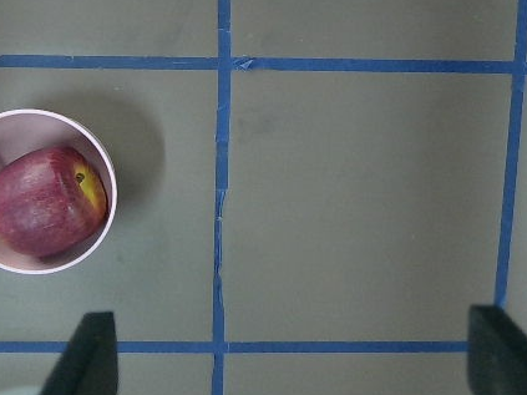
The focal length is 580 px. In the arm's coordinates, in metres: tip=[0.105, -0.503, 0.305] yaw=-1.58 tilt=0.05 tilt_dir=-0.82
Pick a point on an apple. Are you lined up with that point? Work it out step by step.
Apple: at (45, 202)
Spot straight below the gripper: (249, 160)
Error right in the picture ≈ -0.141 m
Error up in the picture ≈ -0.013 m
Picture right, in the arm's axes = (cos(yaw), sin(yaw)) = (cos(-1.58), sin(-1.58)) = (-0.009, -1.000)
Picture up, in the arm's axes = (-sin(yaw), cos(yaw)) = (1.000, -0.009)
Move = error right × picture right + error up × picture up = -0.141 × (-0.009, -1.000) + (-0.013) × (1.000, -0.009) = (-0.012, 0.141) m
Target = tip + move = (0.105, -0.503) + (-0.012, 0.141) = (0.093, -0.362) m
Length of the move = √((-0.012)² + 0.141²) = 0.142 m
Lined up (within 0.02 m)? 0.142 ≥ 0.02, so no
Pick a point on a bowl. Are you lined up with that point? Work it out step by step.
Bowl: at (11, 133)
Spot straight below the gripper: (249, 160)
Error right in the picture ≈ -0.181 m
Error up in the picture ≈ 0.028 m
Picture right, in the arm's axes = (cos(yaw), sin(yaw)) = (cos(-1.58), sin(-1.58)) = (-0.009, -1.000)
Picture up, in the arm's axes = (-sin(yaw), cos(yaw)) = (1.000, -0.009)
Move = error right × picture right + error up × picture up = -0.181 × (-0.009, -1.000) + 0.028 × (1.000, -0.009) = (0.030, 0.181) m
Target = tip + move = (0.105, -0.503) + (0.030, 0.181) = (0.135, -0.322) m
Length of the move = √(0.030² + 0.181²) = 0.183 m
Lined up (within 0.02 m)? 0.183 ≥ 0.02, so no
